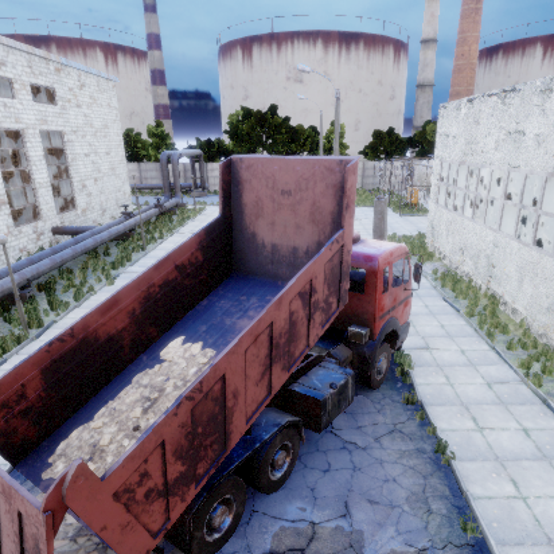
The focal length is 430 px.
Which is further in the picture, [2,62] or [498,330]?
[2,62]

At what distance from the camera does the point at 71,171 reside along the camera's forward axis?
1227 inches

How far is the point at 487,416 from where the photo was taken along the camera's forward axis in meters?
9.78

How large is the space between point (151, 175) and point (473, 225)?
4781 centimetres

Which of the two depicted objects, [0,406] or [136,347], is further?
[136,347]

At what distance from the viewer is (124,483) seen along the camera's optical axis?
4.74m

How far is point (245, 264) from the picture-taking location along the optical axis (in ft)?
32.2

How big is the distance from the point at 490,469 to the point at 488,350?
5.71m

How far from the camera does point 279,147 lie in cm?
5786

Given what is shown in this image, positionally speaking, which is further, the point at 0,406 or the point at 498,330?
the point at 498,330

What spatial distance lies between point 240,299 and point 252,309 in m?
0.54

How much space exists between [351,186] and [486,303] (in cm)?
1201

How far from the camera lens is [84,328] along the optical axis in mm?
7378

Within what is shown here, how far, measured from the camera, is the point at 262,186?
914cm

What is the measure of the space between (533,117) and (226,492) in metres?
15.1

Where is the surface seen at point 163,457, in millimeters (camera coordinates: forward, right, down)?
(5151, -1376, 2219)

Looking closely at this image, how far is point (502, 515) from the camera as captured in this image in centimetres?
705

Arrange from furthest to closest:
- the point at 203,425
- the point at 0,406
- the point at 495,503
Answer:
the point at 495,503 > the point at 0,406 > the point at 203,425

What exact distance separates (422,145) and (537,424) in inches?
2258

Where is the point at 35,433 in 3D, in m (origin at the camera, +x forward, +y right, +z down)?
(6.95, -3.87, 2.55)

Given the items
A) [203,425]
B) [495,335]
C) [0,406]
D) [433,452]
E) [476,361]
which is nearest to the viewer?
[203,425]

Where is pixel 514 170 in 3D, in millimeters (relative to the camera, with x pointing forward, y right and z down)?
(15709, 8723, -3859)

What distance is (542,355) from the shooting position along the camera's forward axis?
41.2ft
